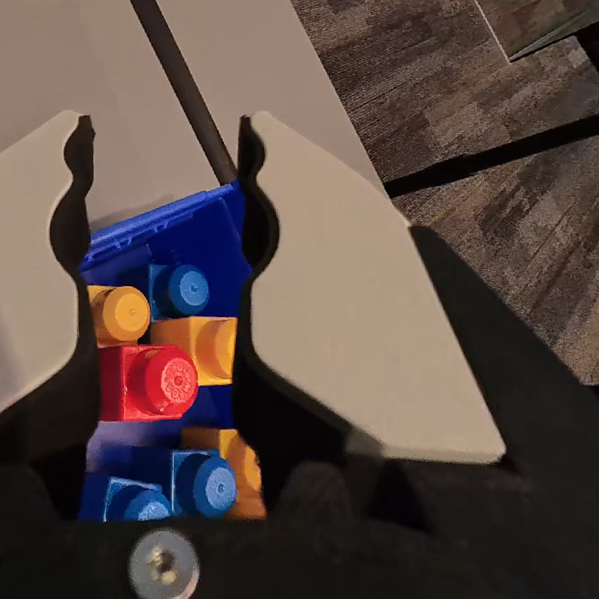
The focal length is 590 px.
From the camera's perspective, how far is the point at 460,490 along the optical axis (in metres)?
0.071

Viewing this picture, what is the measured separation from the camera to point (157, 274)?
1.064 feet

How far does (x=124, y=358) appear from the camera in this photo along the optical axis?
0.265 metres

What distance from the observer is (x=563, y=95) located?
2.918 meters

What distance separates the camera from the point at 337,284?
8.9 cm

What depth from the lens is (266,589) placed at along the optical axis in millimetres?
57
